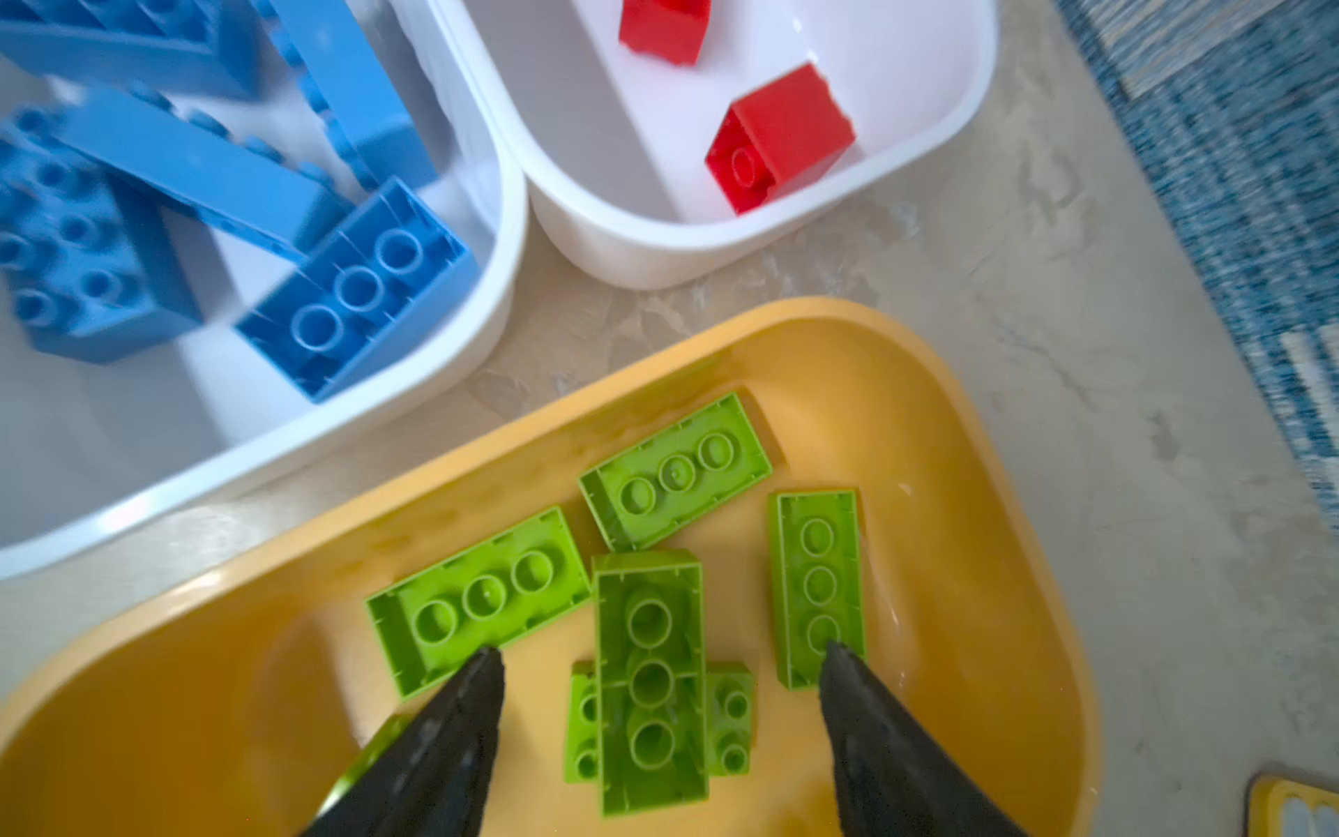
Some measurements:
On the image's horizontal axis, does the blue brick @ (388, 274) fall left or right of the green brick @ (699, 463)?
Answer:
left
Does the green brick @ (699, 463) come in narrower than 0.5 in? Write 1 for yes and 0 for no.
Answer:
0
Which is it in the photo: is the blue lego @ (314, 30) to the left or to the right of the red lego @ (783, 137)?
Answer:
left
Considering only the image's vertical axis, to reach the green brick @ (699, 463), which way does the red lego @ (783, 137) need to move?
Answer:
down
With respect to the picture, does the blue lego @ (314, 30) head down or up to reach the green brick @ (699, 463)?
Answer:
down
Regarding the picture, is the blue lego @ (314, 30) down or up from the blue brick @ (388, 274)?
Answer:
up
